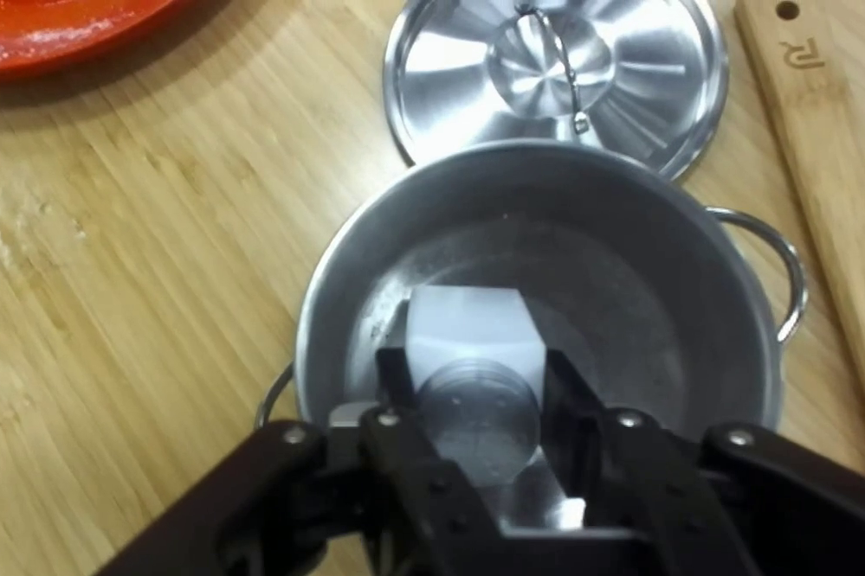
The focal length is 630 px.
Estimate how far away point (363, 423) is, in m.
0.125
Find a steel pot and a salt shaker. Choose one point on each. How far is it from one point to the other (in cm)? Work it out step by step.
Steel pot: at (682, 329), depth ≈ 18.0 cm
Salt shaker: at (474, 325), depth ≈ 16.5 cm
Offset across the image ≈ 6.2 cm
Depth offset = 18.0 − 16.5 = 1.5 cm
Distance = √(offset across the image² + depth offset²) = √(6.2² + 1.5²) = 6.4 cm
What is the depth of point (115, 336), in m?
0.244
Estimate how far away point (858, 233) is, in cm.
20.2
